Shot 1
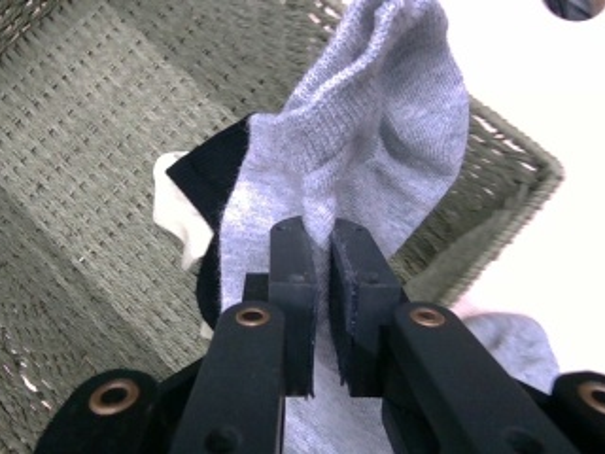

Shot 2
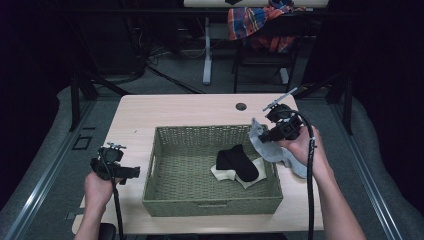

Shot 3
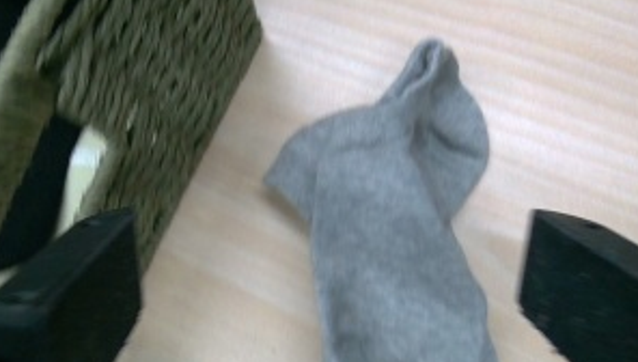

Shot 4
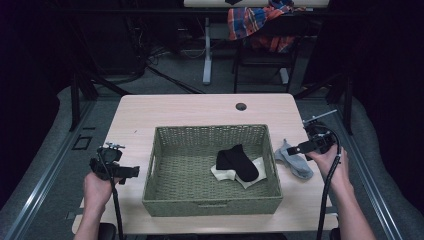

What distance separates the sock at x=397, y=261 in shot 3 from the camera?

around 0.183 m

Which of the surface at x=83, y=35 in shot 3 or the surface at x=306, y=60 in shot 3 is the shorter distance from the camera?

the surface at x=83, y=35 in shot 3

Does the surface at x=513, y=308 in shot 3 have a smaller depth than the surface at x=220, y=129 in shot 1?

yes

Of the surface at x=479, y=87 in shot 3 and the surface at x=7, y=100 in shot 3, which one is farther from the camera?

the surface at x=479, y=87 in shot 3

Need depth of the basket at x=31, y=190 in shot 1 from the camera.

around 0.309 m

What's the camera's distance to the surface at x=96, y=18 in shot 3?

around 0.123 m

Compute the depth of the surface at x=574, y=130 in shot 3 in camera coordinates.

around 0.211 m

